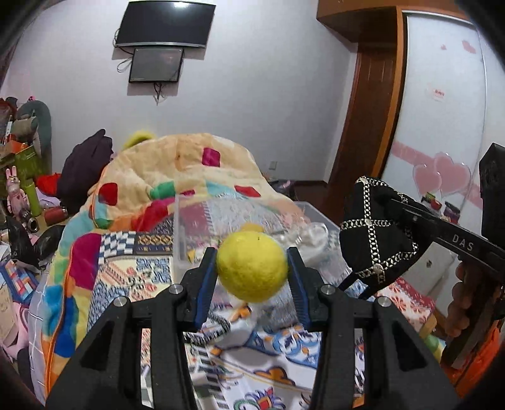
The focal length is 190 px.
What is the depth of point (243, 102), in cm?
153.0
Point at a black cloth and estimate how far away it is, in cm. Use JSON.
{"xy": [376, 240], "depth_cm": 13.8}
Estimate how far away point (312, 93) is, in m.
1.750
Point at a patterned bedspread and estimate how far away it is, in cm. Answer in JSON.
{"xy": [126, 274], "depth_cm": 20.8}
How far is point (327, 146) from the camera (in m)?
2.209
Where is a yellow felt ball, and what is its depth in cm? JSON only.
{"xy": [251, 266], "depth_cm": 9.9}
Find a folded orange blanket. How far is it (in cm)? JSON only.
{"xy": [189, 164], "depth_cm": 74.2}
